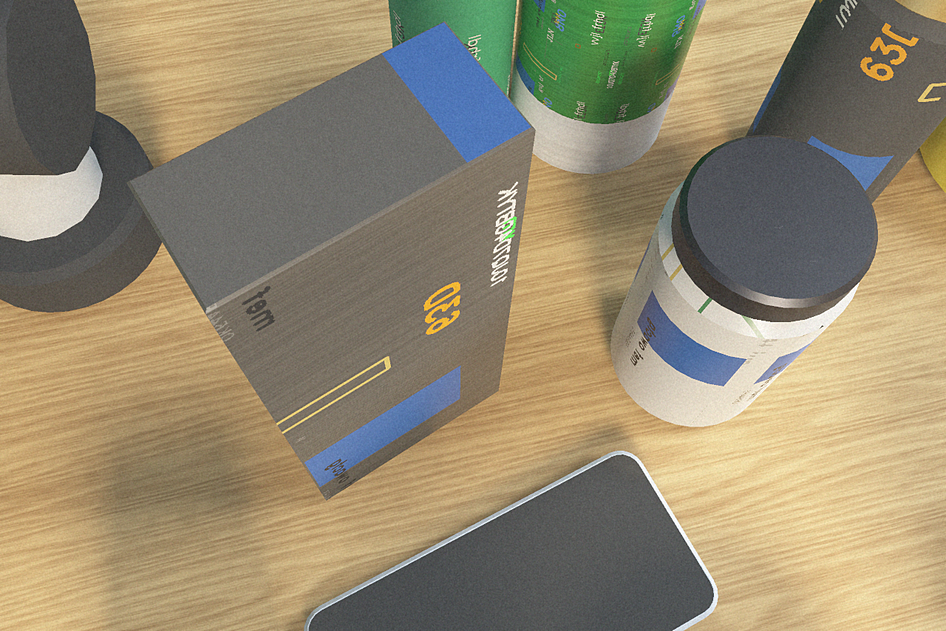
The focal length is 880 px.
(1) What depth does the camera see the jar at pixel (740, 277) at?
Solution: About 0.263 metres.
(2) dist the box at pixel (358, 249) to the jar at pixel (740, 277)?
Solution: About 0.124 metres.
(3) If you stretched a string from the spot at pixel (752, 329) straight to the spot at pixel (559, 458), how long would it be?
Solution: About 0.117 metres.
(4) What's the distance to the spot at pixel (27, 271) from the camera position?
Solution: About 0.357 metres.
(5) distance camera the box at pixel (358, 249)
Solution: About 0.200 metres.
